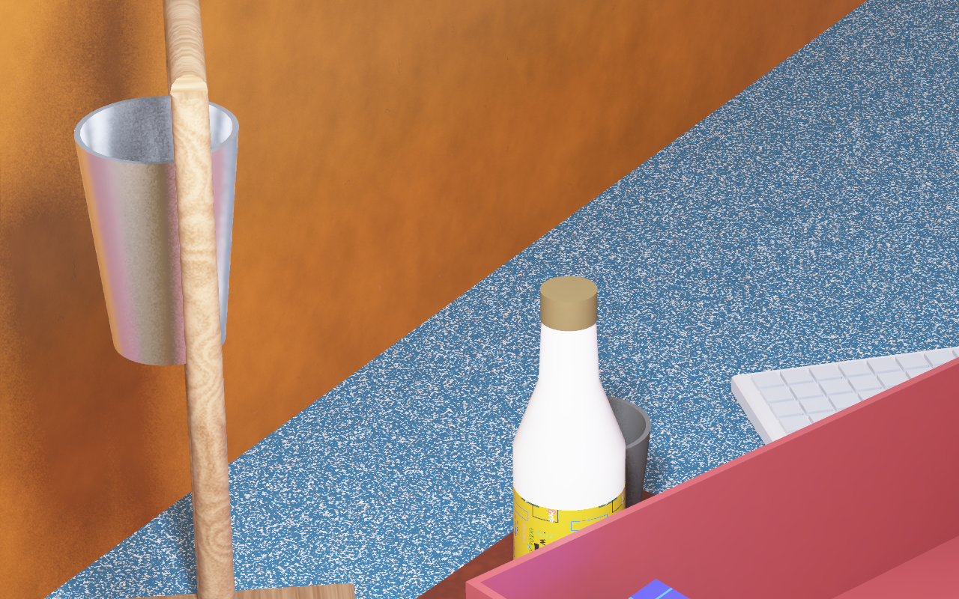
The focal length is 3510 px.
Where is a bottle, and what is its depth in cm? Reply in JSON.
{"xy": [566, 427], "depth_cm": 183.6}
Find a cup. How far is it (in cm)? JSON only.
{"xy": [147, 220], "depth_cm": 165.2}
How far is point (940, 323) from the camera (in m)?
2.277
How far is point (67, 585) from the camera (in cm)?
200.7
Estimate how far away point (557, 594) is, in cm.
182.1
